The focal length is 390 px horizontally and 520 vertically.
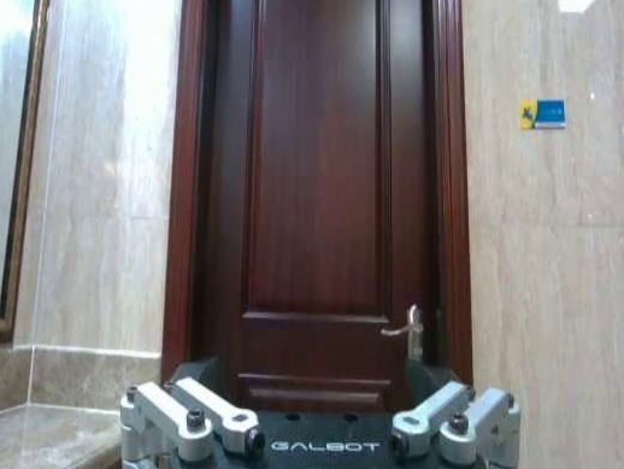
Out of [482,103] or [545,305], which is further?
[482,103]

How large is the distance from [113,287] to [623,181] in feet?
4.576

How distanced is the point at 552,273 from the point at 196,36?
3.574ft

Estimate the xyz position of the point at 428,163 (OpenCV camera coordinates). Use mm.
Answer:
(345, -159, 1179)

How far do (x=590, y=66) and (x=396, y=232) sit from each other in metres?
0.638

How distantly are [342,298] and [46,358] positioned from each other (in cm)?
81.5

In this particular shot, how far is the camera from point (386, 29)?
49.08 inches

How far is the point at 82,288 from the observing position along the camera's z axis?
1043 mm

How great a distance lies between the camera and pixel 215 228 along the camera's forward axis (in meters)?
1.153

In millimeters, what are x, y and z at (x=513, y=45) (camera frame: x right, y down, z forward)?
(578, -407, 1146)

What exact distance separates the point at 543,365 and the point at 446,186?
1.379 ft

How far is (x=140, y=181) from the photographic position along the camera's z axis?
1088mm

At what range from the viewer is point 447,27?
113.7 centimetres

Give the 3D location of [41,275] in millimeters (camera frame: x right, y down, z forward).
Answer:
(-753, 86, 1046)

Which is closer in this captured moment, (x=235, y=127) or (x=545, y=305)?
(x=545, y=305)

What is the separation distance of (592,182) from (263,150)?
0.914 m

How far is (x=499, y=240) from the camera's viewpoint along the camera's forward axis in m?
1.059

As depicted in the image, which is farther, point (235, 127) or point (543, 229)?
point (235, 127)

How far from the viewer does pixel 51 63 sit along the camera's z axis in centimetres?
111.4

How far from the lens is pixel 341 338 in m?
1.114

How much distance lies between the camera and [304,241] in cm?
115.4
